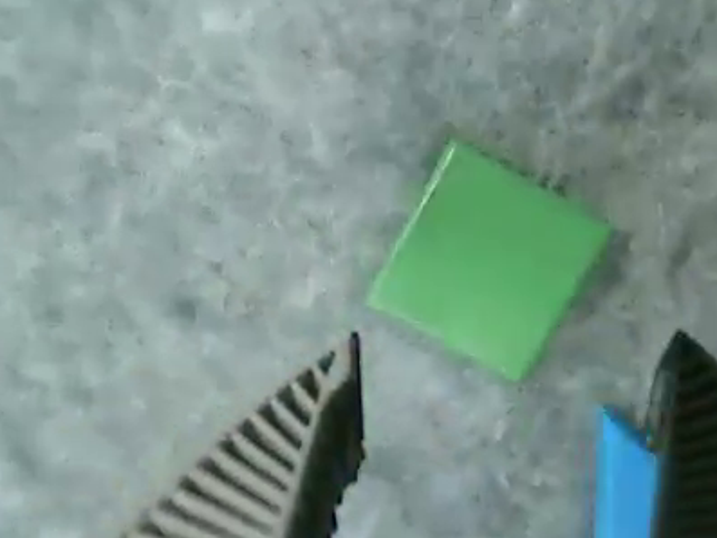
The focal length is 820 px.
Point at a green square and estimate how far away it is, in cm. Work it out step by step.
Position in the image: (490, 259)
Endpoints: (444, 345), (534, 180)
Apparent size = sqrt((534 - 444)^2 + (345 - 180)^2) = 188 px
Actual size ≈ 3.3 cm
Distance from the camera = focal length * actual size / apparent size = 820 * 3.3 / 188 = 14.4 cm
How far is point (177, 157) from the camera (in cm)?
14.4
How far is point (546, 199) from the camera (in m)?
0.138
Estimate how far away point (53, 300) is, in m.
0.152
